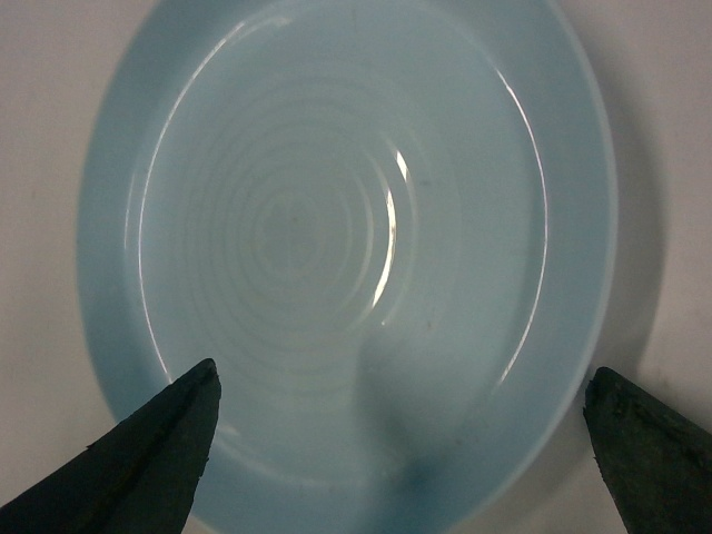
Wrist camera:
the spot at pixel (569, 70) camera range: 10cm
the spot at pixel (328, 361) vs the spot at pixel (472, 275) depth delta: 2cm
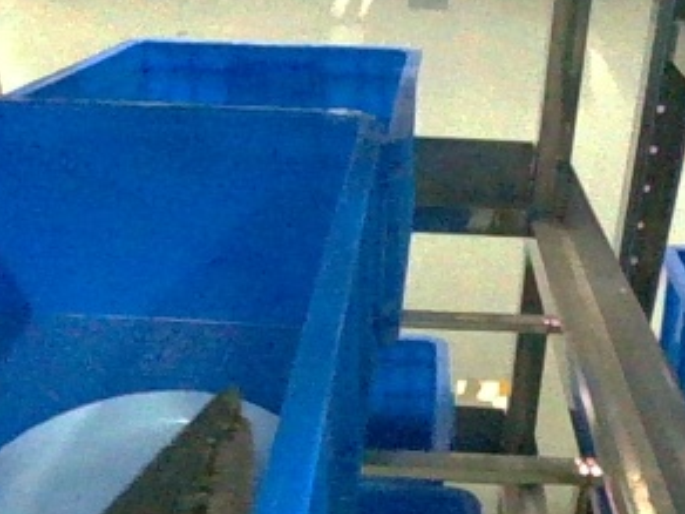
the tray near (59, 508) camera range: 52cm
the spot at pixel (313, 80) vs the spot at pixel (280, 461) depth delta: 78cm
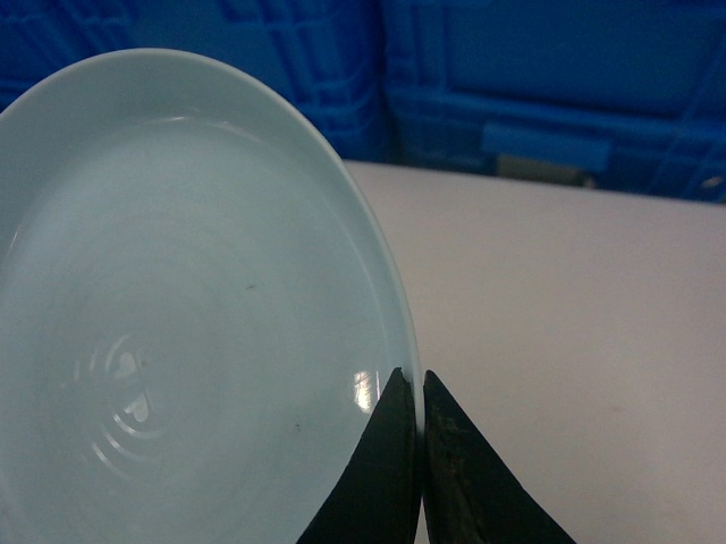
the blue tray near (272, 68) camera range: 40cm
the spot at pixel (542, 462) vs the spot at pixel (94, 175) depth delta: 14cm
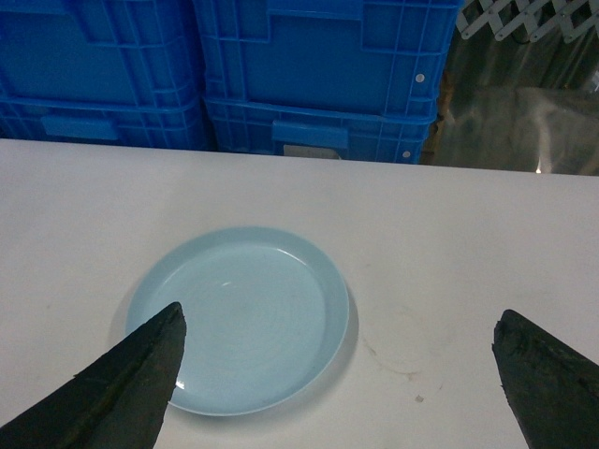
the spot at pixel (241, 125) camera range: 53cm
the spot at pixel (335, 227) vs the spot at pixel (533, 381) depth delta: 33cm
